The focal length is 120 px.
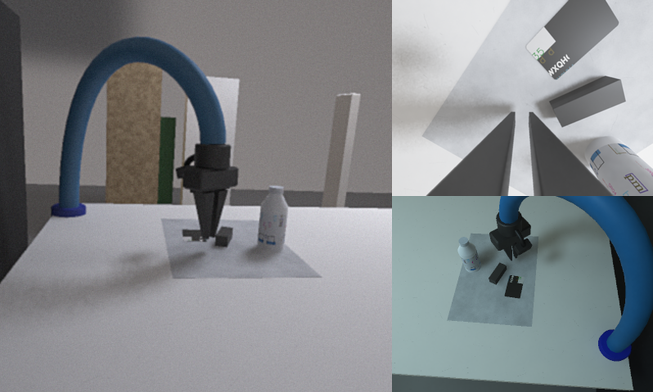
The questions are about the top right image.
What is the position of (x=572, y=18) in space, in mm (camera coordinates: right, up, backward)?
(52, 82, -120)

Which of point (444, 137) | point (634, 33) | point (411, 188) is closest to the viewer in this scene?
point (634, 33)

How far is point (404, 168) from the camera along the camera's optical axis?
0.651 ft

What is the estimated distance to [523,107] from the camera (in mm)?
156

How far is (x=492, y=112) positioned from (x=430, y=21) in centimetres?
12.2

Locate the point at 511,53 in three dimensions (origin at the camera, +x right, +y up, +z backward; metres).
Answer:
(-0.013, 0.051, -0.133)

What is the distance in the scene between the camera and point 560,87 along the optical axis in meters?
0.147

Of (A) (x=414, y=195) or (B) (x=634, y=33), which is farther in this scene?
(A) (x=414, y=195)

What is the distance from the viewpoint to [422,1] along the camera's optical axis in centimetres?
11.8

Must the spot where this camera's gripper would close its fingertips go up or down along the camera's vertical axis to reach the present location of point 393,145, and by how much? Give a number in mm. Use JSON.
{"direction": "down", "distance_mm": 51}

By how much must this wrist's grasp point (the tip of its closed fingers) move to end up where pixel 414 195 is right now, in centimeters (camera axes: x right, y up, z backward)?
(-20.7, -16.4, -9.3)

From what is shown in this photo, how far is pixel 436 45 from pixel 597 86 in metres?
0.185

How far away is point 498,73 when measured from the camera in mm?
141

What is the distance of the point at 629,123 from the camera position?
6.43 inches

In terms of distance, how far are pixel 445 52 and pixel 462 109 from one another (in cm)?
7.2

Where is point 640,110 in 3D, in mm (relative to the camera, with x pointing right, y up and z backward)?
(159, -17, -156)

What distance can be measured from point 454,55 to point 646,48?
218 mm

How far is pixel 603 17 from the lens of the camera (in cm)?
12.0

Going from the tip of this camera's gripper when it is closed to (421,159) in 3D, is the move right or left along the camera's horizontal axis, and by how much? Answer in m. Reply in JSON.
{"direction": "left", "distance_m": 0.166}

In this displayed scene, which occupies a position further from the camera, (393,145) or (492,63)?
(393,145)

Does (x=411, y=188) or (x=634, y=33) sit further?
(x=411, y=188)

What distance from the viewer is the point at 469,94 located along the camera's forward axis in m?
0.151

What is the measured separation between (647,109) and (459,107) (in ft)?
0.833

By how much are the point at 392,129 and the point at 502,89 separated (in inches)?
6.98

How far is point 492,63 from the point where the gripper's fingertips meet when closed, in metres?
0.073

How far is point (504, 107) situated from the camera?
0.514ft

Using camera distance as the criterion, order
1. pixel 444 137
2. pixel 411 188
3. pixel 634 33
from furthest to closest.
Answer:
pixel 411 188 → pixel 444 137 → pixel 634 33
